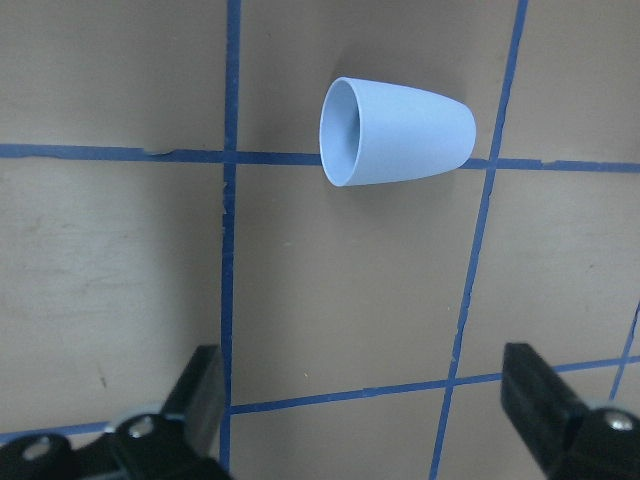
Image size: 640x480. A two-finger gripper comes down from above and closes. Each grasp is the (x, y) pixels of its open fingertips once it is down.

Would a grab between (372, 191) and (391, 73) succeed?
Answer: Yes

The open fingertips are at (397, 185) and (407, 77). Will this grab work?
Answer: Yes

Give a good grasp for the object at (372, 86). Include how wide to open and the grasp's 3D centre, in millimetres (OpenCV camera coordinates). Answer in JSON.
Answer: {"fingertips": [[393, 191], [410, 72]], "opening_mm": 90, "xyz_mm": [56, -80, 359]}

